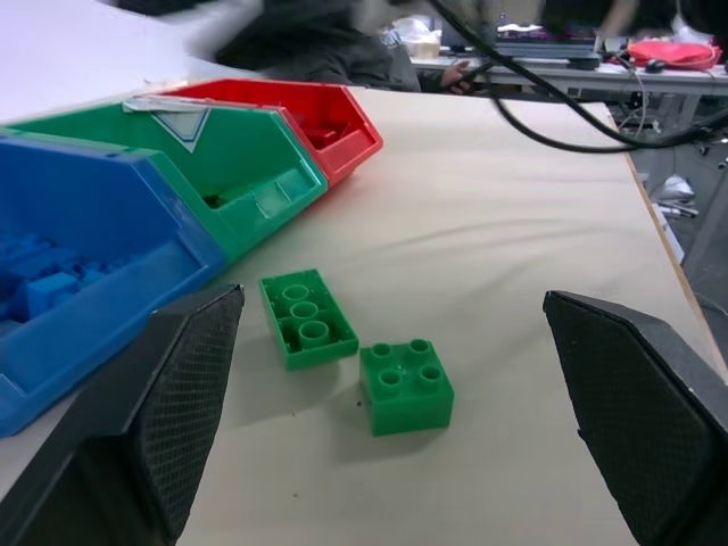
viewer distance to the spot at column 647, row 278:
27 cm
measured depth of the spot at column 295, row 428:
18 cm
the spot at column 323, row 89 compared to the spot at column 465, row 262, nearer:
The spot at column 465, row 262
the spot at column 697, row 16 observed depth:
24 cm
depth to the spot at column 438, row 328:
23 cm
